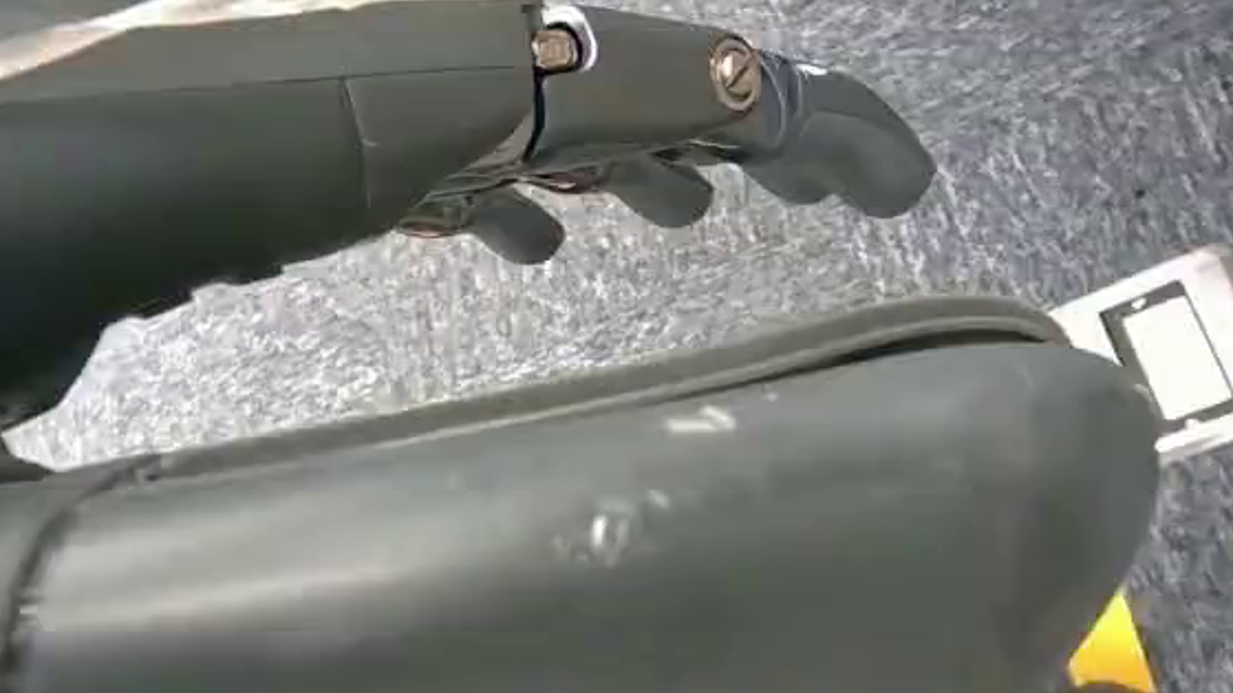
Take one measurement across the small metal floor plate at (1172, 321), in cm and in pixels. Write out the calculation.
True size ~ 12.5 cm
Edges: (1139, 274), (1224, 444)
Size in pixels = sqrt((1224 - 1139)**2 + (444 - 274)**2) = 190 px
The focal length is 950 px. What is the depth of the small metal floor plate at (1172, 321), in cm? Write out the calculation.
Depth = focal length * true size / size in pixels = 950 * 12.5 / 190 = 62.5 cm
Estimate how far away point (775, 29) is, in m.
0.828
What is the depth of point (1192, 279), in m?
0.622
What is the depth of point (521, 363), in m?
0.855
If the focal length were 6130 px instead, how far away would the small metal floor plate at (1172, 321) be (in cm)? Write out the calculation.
Depth = focal length * true size / size in pixels = 6130 * 12.5 / 190 = 403.3 cm
